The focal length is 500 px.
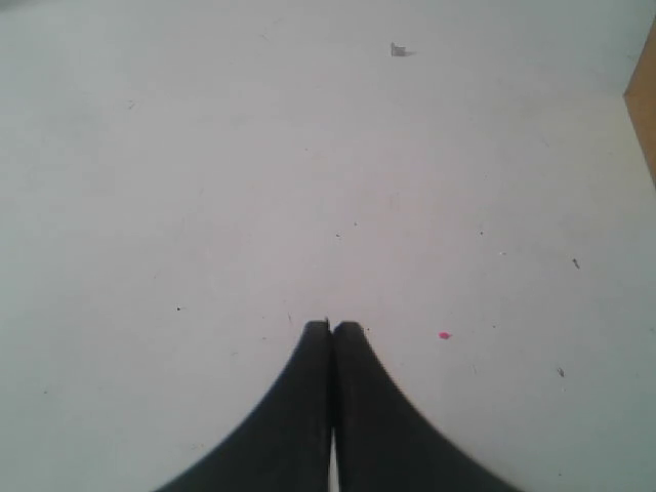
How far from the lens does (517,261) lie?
0.296 metres

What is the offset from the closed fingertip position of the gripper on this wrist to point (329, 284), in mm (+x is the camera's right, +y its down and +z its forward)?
(0, 3, 171)

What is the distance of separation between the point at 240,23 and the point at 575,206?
16.77 inches

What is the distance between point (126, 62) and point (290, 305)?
14.69 inches

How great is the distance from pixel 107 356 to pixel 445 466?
0.242 meters

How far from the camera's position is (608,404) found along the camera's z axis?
0.756 ft

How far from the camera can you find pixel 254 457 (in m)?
0.066

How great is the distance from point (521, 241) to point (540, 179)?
0.065 meters

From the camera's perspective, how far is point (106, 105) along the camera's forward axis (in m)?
0.461

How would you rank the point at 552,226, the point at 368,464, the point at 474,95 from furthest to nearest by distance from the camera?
the point at 474,95 → the point at 552,226 → the point at 368,464

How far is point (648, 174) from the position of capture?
34.6 cm

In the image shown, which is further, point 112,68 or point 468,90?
point 112,68

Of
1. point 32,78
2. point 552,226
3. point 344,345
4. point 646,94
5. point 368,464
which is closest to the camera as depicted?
point 368,464

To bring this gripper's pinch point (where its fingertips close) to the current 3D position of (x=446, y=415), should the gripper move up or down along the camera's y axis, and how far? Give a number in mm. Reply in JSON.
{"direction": "down", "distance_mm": 56}

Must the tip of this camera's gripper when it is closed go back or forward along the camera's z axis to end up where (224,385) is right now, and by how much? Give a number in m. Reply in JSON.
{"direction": "forward", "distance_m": 0.129}

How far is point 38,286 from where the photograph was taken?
305 mm

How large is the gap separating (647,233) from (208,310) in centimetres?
26.3

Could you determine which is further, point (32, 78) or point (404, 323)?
point (32, 78)

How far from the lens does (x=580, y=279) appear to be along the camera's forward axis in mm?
284

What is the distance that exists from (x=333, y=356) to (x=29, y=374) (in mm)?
230

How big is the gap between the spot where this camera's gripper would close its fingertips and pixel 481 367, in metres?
0.153

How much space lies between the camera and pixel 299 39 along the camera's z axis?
1.777 feet

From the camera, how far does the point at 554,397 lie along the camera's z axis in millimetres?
234

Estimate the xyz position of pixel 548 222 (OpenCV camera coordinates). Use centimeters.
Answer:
(13.9, 0.0, 31.8)

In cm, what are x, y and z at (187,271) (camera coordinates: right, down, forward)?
(-8.4, 2.9, 30.6)

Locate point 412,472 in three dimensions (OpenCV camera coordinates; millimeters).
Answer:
(11, 31, 63)

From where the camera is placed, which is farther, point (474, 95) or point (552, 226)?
point (474, 95)
